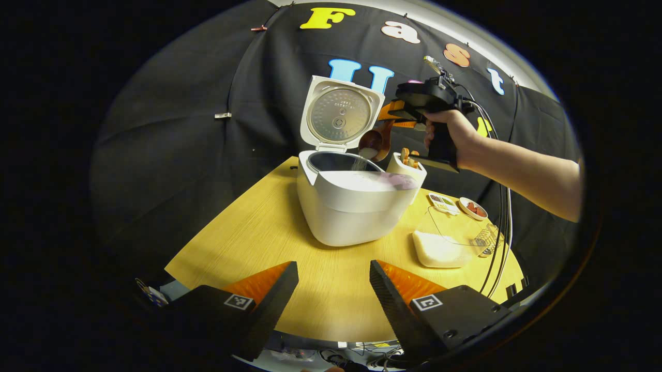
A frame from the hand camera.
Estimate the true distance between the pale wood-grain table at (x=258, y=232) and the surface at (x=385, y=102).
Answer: 81.4 centimetres.
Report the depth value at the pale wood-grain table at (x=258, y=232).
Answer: 35.5 centimetres.
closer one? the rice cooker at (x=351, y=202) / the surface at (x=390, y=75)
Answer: The rice cooker at (x=351, y=202).
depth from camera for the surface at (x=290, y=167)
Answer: 68.5 centimetres.
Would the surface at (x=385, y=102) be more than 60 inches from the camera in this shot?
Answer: No.
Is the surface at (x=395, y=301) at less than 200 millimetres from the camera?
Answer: Yes.
